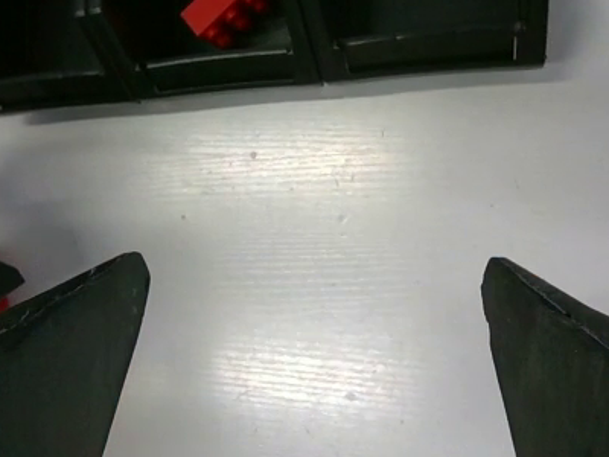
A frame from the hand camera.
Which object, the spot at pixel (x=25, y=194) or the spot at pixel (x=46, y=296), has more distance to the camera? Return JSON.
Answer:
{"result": "spot at pixel (x=25, y=194)"}
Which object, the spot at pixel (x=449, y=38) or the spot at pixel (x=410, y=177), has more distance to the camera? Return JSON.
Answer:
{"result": "spot at pixel (x=410, y=177)"}
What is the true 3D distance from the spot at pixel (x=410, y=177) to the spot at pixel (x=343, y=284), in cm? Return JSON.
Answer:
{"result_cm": 7.6}
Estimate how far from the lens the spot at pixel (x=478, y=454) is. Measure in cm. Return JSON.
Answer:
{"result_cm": 34.3}
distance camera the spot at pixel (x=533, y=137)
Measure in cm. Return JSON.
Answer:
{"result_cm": 33.0}
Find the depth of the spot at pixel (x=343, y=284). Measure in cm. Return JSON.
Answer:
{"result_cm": 36.6}
